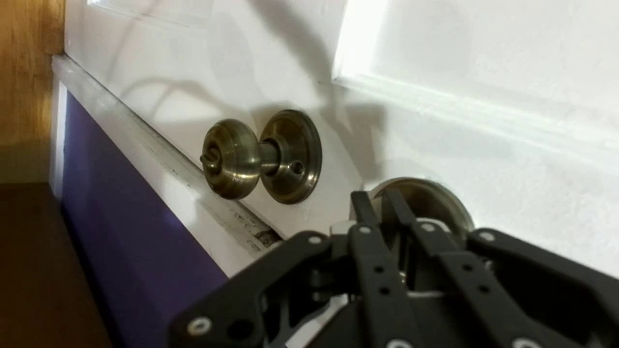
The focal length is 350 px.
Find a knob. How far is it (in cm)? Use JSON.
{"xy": [280, 160], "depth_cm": 23.8}
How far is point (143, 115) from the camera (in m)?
0.487
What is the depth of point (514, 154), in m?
0.155
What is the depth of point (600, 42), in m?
0.142
